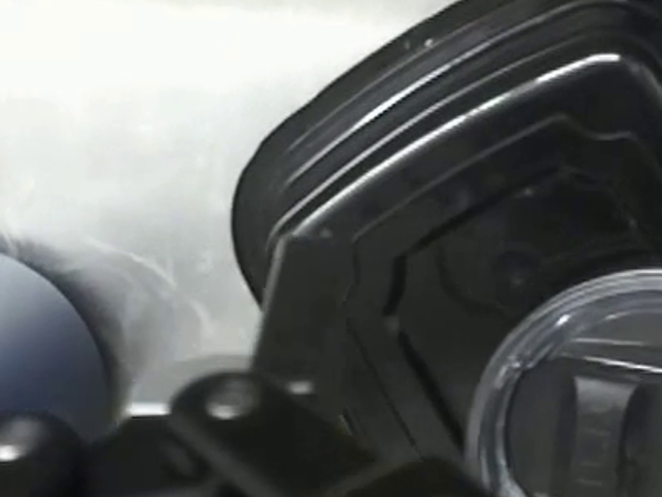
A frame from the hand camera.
**How far away does pixel x=370, y=49 sit from the point where this was shot in centimetres?**
Close to 33.8 centimetres.

**i need the depth for the black tray at x=535, y=176
Report lengths in centimetres.**
The depth is 29.0 centimetres.

**Does pixel x=54, y=37 sit beyond the 80 centimetres mark from the camera? Return a boolean.**
false

**Find the depth of pixel x=117, y=231. Report lengths in centimetres.**
36.5 centimetres from the camera.

